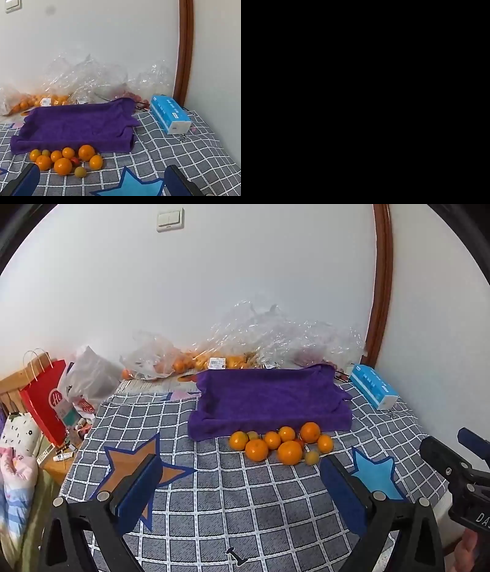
Q: Find the depth of the purple towel at pixel <76, 127>.
A: That's 17.8 inches.
Q: what's the real distance the blue tissue pack at pixel <169, 117> to the grey checked cloth at pixel <206, 151>
A: About 6.2 inches apart.
Q: Quick one: depth of the blue tissue pack at pixel <169, 117>?
A: It's roughly 16.8 inches from the lens.
Q: Could you estimate how far the small yellow-green fruit at pixel <80, 171> is from the camera?
A: I'd estimate 11.4 inches.
